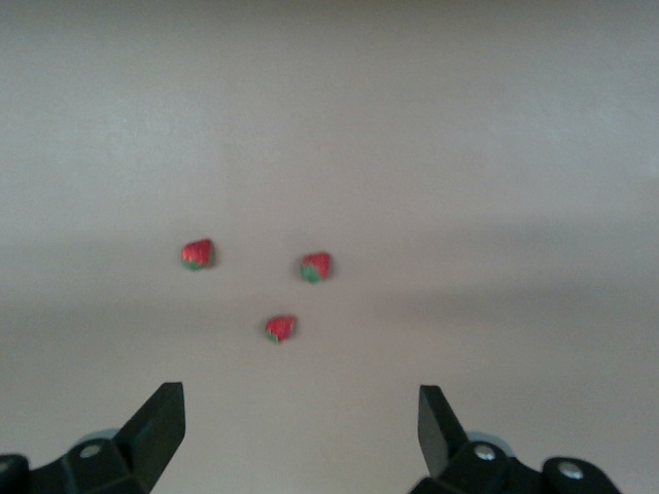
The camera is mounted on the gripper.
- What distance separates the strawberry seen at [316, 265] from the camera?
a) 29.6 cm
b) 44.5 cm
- b)
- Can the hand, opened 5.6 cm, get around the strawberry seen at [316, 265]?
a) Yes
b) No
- a)
